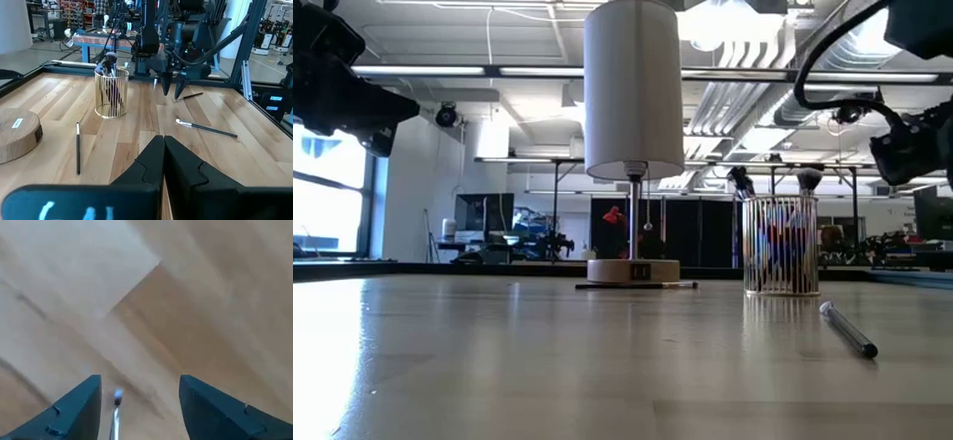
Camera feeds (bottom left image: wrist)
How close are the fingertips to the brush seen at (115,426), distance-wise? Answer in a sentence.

The separation between the fingertips and the brush seen at (115,426) measures 3.4 cm.

